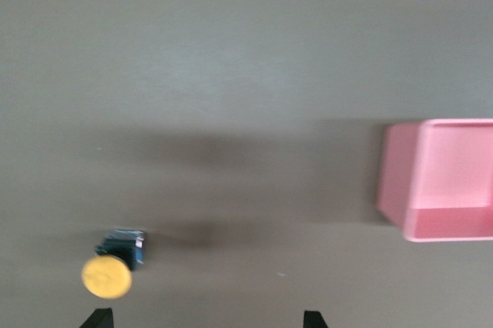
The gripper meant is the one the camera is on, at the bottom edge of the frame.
How far past the fingertips, in the pointing direction, is the yellow button at (107, 277)? Don't use digits.
one hundred six millimetres
Checking: how far is the pink box at (439, 170) from my camera right now? Don't use digits.
three hundred fifty millimetres
gripper axis vs the yellow button at (107, 277): inside 40 millimetres?
nope
Which way and how far, horizontally and vertically, to line the fingers up with the pink box at (439, 170)? Don't use digits.
two hundred thirty-nine millimetres to the right, seventy-one millimetres up
